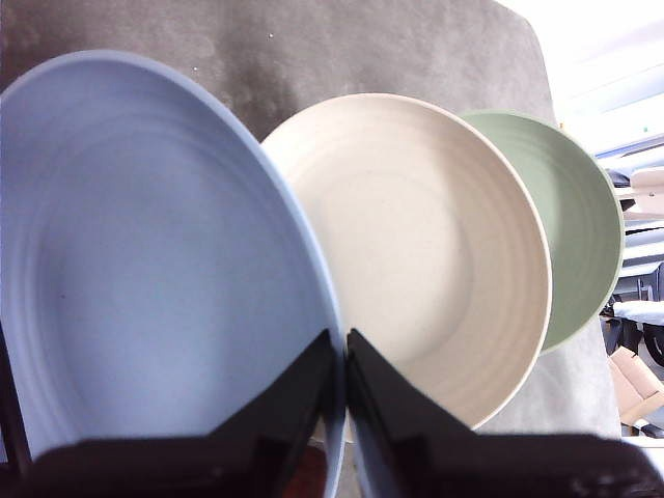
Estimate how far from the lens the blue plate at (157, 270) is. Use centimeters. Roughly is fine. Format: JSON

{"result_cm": 17}

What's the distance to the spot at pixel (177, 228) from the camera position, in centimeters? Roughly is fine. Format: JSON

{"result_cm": 16}

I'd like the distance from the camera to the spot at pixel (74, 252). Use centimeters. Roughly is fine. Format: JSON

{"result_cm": 18}

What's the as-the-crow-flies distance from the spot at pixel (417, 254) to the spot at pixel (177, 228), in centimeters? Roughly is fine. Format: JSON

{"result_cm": 15}

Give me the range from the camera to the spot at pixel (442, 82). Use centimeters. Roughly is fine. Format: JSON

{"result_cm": 58}

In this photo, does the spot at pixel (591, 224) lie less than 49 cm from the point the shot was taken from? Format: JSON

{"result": true}

